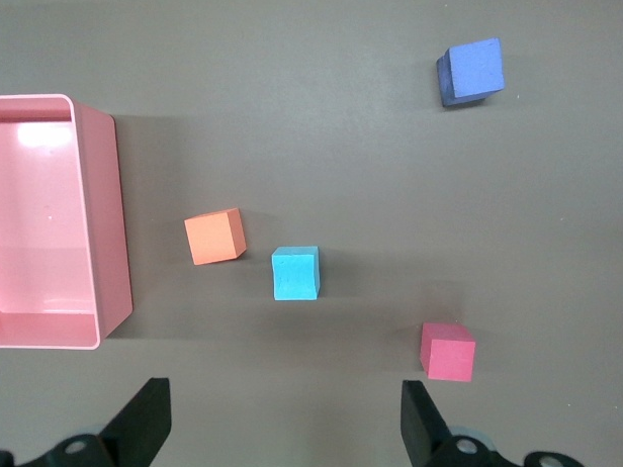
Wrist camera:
- how far away is pixel (36, 220) from the camera in this shot
Use cm.
- 59.3cm
- how far away is pixel (240, 223) from the camera in this shot
Use cm.
- 56.7cm
- how far away is pixel (200, 18) from the camera in this shot
Use cm.
- 53.2cm
- how far away is pixel (381, 172) from the camera in this shot
Use cm.
- 54.9cm
